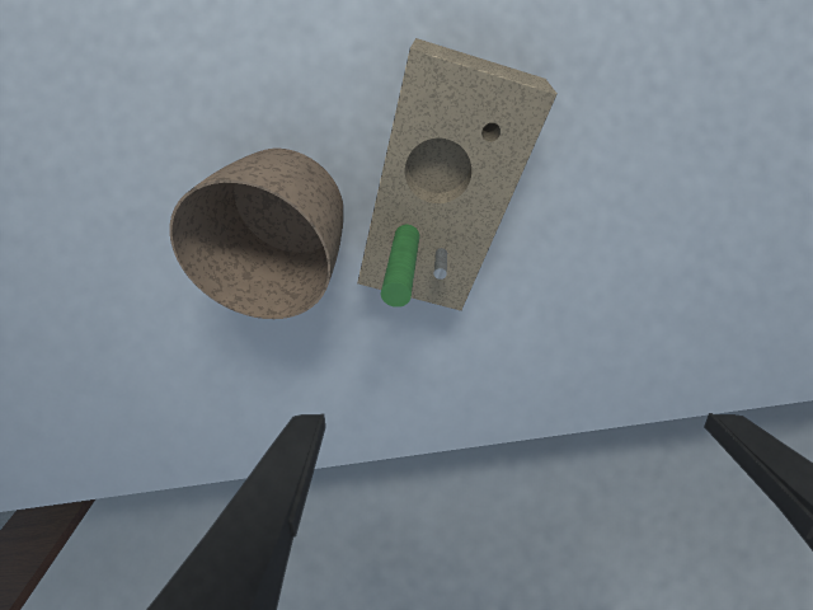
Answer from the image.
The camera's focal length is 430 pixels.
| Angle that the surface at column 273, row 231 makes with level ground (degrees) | 0 deg |
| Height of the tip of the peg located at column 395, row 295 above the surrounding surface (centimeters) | 6 cm |
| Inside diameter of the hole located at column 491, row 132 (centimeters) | 1 cm |
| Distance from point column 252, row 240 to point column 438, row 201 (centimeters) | 14 cm |
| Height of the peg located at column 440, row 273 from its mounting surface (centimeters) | 2 cm |
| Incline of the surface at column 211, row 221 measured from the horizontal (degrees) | 84 deg |
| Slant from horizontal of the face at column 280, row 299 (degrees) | 87 deg |
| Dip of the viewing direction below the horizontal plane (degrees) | 51 deg |
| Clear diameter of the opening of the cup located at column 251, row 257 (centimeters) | 8 cm |
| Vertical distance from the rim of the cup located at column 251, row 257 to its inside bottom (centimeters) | 6 cm |
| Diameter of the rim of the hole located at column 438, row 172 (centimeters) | 4 cm |
